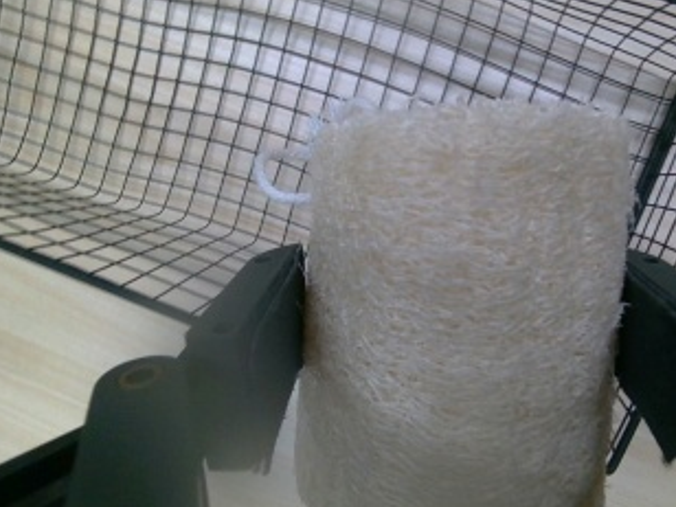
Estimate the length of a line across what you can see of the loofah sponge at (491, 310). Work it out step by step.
Physical size: about 5.3 cm
Opposite edges: (309, 300), (618, 317)
Size in pixels = sqrt((618 - 309)^2 + (317 - 300)^2) = 309 px
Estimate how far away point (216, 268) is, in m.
0.245
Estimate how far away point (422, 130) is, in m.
0.067
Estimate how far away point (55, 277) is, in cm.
26.3
